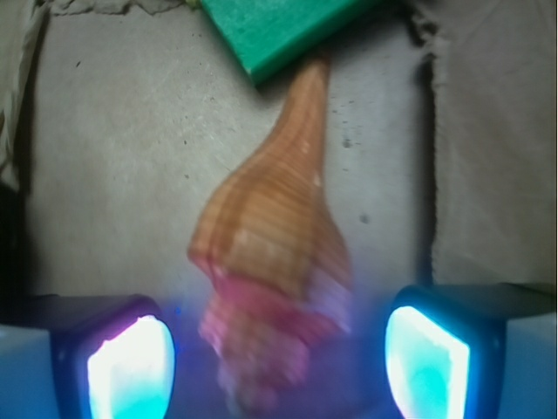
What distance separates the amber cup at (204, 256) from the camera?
I can't spot any amber cup.
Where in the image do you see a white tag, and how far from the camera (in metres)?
I don't see a white tag.
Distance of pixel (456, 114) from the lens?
I'd estimate 0.072 m.
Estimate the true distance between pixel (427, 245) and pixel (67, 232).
It's about 0.090 m.
